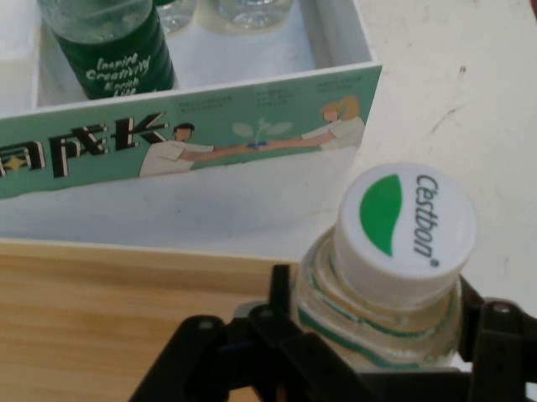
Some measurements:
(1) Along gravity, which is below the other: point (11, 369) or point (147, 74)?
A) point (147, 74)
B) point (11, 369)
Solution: B)
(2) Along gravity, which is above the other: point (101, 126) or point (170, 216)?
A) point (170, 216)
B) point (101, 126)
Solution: B)
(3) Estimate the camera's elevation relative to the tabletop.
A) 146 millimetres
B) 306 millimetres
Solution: B)
